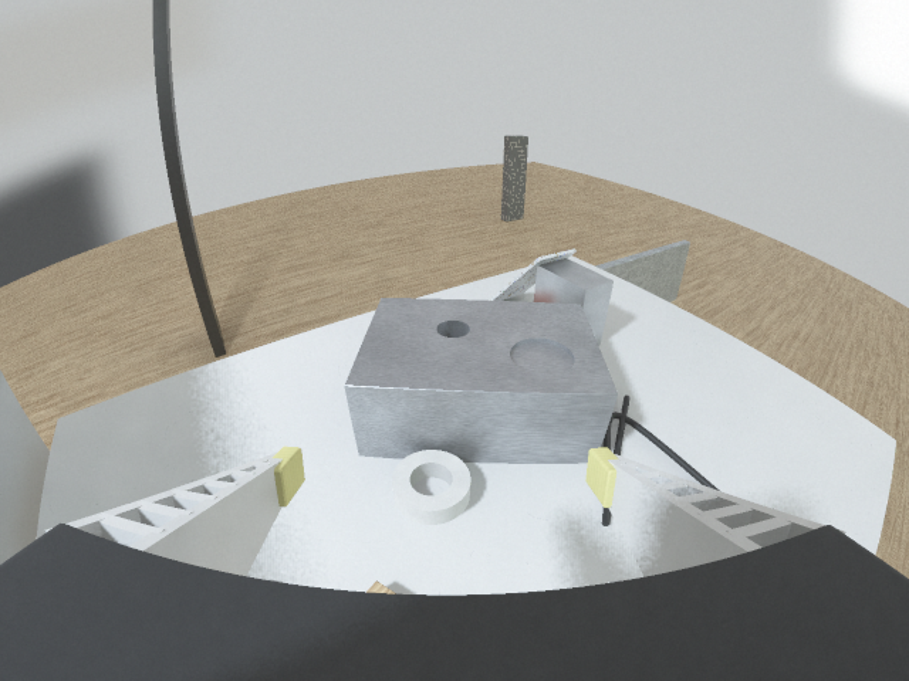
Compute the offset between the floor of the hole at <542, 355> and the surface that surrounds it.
0.4 centimeters
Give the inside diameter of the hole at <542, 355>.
5.3 centimeters
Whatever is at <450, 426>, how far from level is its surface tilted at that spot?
90°
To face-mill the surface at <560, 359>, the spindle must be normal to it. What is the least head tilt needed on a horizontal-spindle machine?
89°
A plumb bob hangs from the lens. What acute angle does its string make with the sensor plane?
33°
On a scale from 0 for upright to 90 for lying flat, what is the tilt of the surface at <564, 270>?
88°
